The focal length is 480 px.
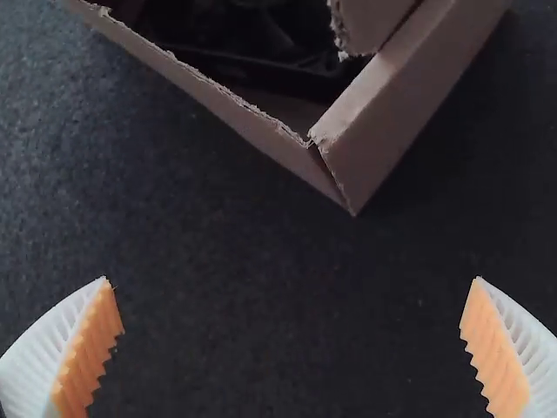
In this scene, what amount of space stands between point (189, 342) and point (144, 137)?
0.311 feet

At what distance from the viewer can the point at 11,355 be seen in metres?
0.09

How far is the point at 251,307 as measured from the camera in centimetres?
18.7

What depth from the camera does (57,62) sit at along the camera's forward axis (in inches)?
9.18

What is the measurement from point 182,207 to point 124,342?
0.07 meters

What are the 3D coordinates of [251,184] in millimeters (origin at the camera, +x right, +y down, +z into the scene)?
(-14, -14, 196)

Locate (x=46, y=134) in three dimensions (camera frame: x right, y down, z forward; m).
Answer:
(-0.128, -0.046, 0.225)

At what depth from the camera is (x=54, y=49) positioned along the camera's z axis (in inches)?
9.31

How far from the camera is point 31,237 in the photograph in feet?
0.71

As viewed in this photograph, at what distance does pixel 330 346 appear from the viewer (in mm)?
179

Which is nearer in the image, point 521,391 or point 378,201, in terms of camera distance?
point 521,391

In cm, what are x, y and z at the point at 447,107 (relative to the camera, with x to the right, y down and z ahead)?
(6.8, -4.7, 18.5)

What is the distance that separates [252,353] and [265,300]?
22 mm

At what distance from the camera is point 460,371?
6.58 inches

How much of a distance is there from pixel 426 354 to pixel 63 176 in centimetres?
18.7

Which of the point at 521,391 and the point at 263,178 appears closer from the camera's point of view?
the point at 521,391

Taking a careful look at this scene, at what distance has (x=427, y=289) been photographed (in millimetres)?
175

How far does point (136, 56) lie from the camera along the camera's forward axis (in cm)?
21.6

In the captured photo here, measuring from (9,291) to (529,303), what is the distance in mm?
251

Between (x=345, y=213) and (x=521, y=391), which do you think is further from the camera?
(x=345, y=213)

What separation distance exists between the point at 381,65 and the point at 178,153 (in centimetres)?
12.5
